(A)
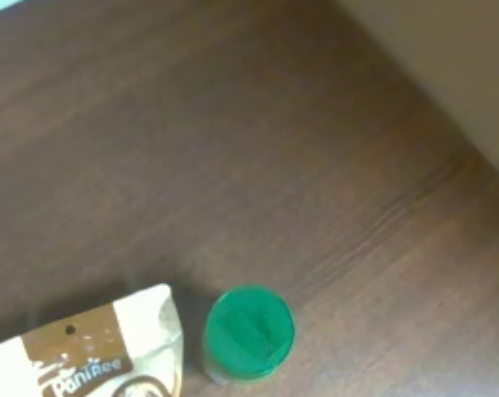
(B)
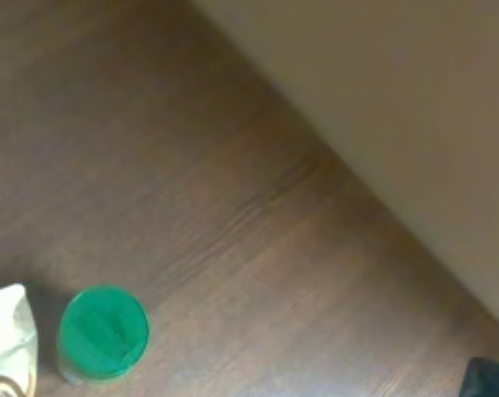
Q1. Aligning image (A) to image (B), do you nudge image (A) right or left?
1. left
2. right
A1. 1

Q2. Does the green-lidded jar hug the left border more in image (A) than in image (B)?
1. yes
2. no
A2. 2

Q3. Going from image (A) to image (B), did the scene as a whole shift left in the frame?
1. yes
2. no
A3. 1

